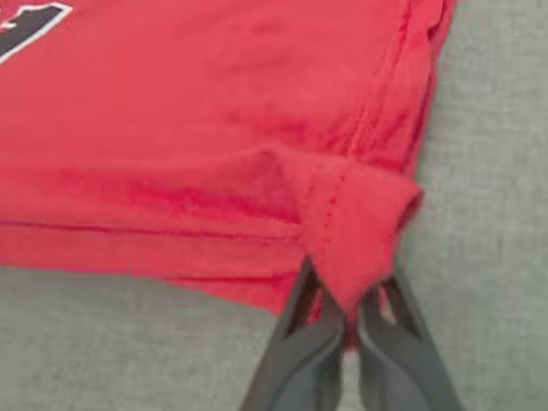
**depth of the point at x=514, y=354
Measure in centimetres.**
14.1 cm

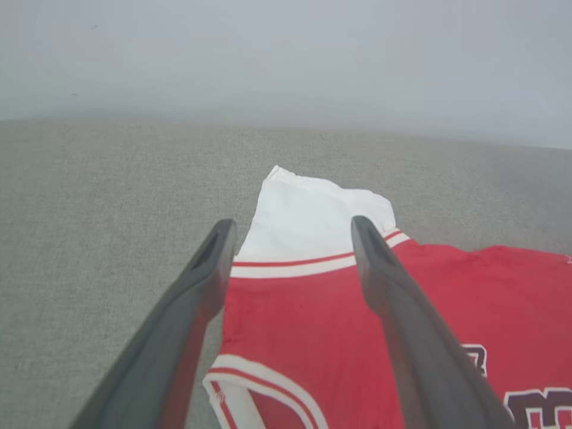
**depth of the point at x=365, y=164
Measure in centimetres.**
36.1 cm

